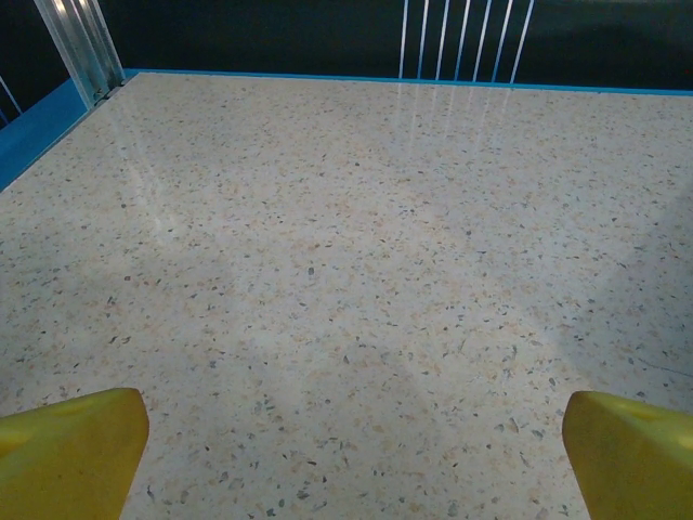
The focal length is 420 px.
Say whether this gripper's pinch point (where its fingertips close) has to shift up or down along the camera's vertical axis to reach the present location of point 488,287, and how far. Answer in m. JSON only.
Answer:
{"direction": "up", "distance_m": 0.020}

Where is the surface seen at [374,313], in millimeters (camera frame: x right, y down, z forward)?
(14, 27, 208)

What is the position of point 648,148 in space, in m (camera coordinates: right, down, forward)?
(0.226, -0.083, 0.312)

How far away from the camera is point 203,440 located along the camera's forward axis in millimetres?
166

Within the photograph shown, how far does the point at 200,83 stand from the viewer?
1.322ft

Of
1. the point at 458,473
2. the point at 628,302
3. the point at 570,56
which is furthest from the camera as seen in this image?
the point at 570,56

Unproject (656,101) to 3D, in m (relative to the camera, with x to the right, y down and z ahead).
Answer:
(0.271, -0.138, 0.364)

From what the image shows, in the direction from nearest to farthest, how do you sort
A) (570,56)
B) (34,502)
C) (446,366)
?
(34,502)
(446,366)
(570,56)

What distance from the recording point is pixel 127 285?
223 mm

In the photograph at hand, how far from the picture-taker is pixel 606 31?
0.385 m

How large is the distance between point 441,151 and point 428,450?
0.218 metres

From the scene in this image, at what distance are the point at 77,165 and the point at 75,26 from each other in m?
0.203

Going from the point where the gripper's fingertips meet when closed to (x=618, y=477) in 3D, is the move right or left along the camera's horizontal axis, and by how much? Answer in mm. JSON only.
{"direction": "right", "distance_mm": 48}

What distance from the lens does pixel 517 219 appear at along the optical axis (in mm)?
257

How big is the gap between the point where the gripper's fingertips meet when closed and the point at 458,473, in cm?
8.8

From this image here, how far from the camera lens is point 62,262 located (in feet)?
0.773

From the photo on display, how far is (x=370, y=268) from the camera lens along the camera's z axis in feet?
0.755

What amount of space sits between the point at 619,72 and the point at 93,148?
1.579ft

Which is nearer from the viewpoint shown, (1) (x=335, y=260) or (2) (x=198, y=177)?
(1) (x=335, y=260)

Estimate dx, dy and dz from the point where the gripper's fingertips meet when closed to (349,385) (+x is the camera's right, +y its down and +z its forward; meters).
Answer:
(0.000, 0.020, 0.089)

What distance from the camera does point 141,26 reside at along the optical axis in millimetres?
433

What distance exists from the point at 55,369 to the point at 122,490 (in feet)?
0.436

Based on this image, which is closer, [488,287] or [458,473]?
[458,473]

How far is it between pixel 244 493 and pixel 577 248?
21.0cm

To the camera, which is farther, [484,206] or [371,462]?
[484,206]

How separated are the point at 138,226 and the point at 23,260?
0.207ft

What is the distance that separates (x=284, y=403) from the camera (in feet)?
0.578
